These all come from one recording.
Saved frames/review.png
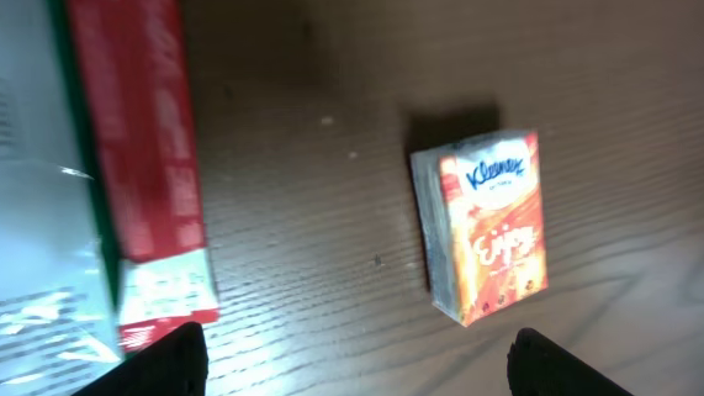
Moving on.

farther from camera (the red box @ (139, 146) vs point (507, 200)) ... point (507, 200)
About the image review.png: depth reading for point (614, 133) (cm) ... 22
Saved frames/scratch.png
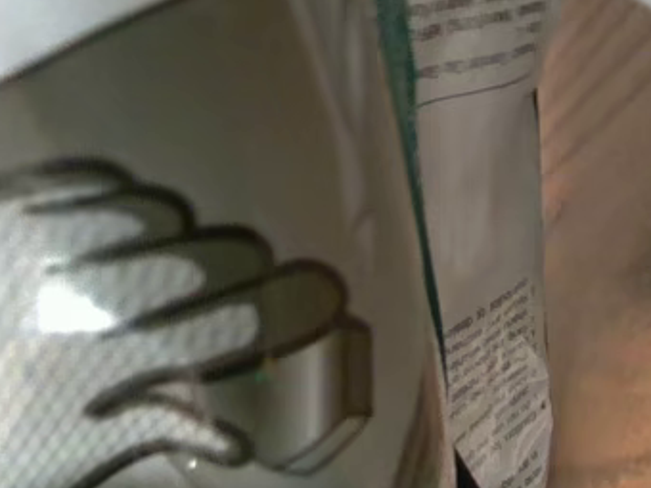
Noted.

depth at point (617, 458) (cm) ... 17
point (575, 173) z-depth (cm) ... 18
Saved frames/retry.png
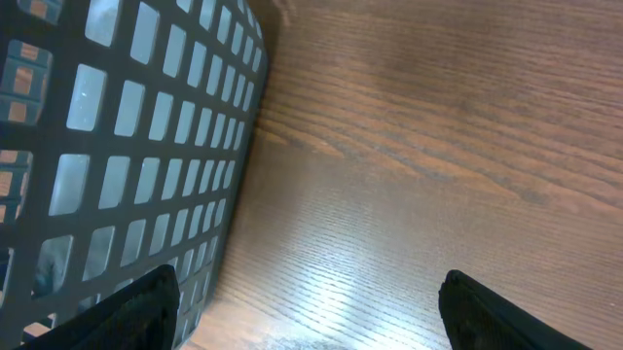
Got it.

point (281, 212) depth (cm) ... 33
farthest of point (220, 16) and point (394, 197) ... point (394, 197)
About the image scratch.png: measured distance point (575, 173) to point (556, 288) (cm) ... 4
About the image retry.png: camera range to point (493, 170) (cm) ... 28
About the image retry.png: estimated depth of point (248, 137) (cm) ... 33
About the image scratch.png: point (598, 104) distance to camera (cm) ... 17
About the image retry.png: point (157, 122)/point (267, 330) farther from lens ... point (267, 330)
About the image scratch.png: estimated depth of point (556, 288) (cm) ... 19
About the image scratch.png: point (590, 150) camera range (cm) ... 18
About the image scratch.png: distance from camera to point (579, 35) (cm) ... 18
